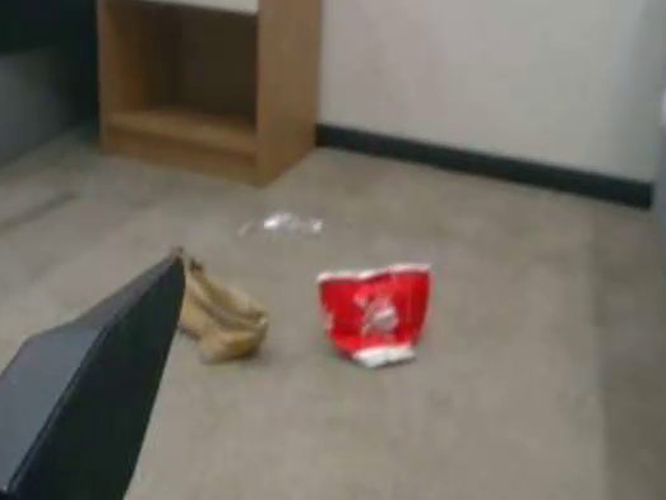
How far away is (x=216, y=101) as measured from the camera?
161.4cm

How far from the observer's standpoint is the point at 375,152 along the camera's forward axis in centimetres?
157.8

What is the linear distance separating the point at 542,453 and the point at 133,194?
87.4cm

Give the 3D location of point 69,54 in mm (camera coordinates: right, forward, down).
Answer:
(-608, 1490, -344)

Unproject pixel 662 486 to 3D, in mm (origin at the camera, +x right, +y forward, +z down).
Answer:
(354, 658, 191)

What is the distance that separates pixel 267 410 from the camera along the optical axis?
2.415 ft

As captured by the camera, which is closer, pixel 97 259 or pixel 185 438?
pixel 185 438

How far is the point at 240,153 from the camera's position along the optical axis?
1.345 meters

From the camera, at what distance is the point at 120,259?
103.0 centimetres

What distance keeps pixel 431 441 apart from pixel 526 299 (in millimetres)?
367

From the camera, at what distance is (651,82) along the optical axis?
1.314 meters

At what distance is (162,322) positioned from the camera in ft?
0.398

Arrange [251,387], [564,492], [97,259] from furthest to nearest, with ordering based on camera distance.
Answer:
1. [97,259]
2. [251,387]
3. [564,492]

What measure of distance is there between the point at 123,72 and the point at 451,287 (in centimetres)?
86.5

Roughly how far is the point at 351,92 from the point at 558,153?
515mm

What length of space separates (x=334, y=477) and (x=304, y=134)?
95.5 cm

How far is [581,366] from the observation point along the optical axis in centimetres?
84.2

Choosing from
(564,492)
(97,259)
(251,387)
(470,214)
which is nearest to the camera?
(564,492)

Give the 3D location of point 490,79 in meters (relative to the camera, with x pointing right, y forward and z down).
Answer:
(0.372, 1.436, -0.301)

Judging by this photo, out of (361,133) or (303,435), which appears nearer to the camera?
(303,435)

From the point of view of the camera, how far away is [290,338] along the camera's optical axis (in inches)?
34.12

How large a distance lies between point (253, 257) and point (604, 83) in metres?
0.843

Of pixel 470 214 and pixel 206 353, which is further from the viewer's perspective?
pixel 470 214
